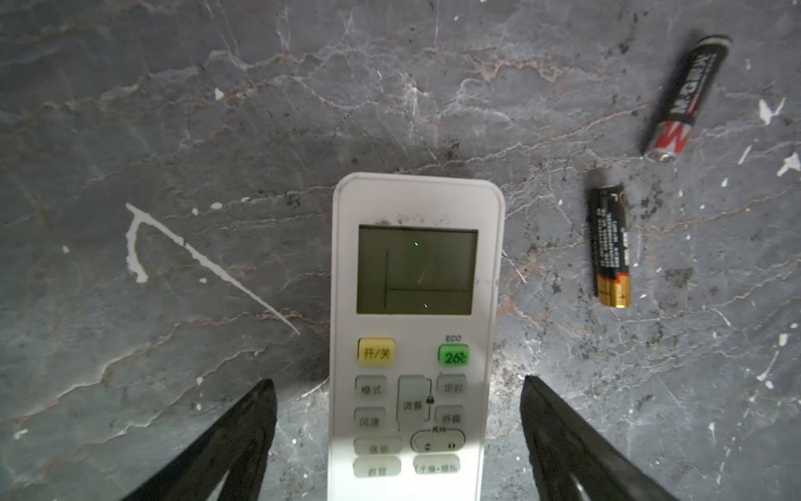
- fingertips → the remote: 2.3 cm
